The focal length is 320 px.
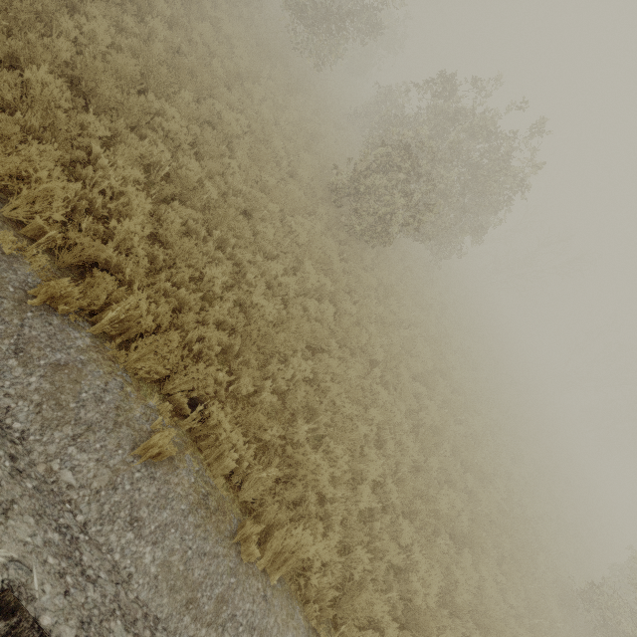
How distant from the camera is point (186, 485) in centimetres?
374

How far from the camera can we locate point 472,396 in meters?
14.3

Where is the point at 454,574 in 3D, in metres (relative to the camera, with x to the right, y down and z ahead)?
(3.13, 5.90, 7.33)

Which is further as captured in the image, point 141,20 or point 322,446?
point 141,20

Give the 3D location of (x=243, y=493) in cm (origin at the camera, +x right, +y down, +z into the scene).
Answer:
(-108, 251, 458)

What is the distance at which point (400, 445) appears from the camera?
8.37 metres

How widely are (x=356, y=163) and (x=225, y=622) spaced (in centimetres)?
1288

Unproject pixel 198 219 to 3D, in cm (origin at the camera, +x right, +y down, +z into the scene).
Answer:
(-239, -197, 635)

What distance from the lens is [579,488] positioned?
80.7 ft

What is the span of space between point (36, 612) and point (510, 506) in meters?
13.6

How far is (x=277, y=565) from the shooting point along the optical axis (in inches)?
161

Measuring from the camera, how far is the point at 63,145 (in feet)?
16.1

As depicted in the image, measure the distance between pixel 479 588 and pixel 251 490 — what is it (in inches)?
310

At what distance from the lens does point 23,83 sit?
4801 mm

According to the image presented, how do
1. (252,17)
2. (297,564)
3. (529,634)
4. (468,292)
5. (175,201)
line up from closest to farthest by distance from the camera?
1. (297,564)
2. (175,201)
3. (529,634)
4. (252,17)
5. (468,292)

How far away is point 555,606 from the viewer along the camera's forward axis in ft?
32.7

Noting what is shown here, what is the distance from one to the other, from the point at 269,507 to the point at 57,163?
18.4 ft

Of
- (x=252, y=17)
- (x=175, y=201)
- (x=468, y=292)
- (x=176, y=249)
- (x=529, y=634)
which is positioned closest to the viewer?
(x=176, y=249)

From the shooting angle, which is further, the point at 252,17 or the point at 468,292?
the point at 468,292

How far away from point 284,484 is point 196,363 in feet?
8.10

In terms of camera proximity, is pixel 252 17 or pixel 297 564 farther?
pixel 252 17

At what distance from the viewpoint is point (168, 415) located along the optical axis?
156 inches

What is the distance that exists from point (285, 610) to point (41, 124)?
7371 mm
